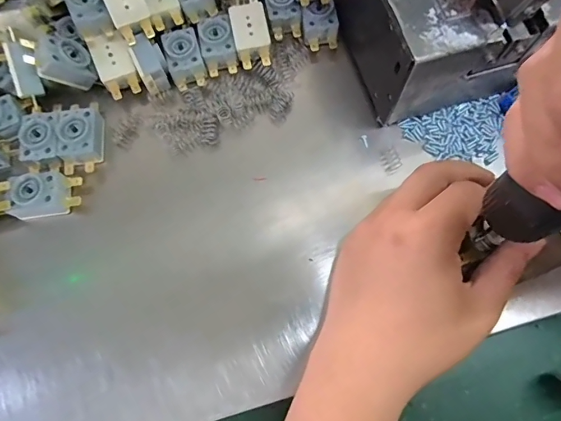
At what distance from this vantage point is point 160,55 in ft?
0.992

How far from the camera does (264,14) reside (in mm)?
307

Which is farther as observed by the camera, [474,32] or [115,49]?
[115,49]

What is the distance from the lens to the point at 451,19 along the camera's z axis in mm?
234

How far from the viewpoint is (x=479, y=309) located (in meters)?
0.210

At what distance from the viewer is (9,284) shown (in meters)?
0.291

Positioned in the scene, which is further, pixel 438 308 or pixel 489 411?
pixel 489 411

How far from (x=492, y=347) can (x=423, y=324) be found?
0.112 metres

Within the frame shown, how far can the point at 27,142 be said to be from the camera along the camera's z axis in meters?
0.288

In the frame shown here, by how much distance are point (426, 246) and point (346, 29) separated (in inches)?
7.81

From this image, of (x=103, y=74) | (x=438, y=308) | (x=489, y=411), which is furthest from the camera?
(x=103, y=74)

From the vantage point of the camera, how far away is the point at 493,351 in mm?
278

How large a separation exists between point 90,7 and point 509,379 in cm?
39.4

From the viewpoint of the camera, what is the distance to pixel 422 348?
7.97 inches

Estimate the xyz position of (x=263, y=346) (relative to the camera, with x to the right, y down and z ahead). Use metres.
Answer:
(-0.018, 0.148, 0.441)

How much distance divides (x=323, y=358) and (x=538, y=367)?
0.162 metres

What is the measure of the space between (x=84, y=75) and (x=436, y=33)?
0.245m

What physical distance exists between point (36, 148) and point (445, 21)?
0.925ft

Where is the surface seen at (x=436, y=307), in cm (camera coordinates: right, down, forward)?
(7.8, 4.8, 20.1)

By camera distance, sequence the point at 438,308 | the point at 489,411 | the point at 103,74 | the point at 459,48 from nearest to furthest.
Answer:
the point at 438,308, the point at 459,48, the point at 489,411, the point at 103,74

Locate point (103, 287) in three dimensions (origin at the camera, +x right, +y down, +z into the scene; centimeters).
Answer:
(-15.6, 6.8, 35.6)

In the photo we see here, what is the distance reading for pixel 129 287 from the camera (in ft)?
1.224

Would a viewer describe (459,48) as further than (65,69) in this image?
No
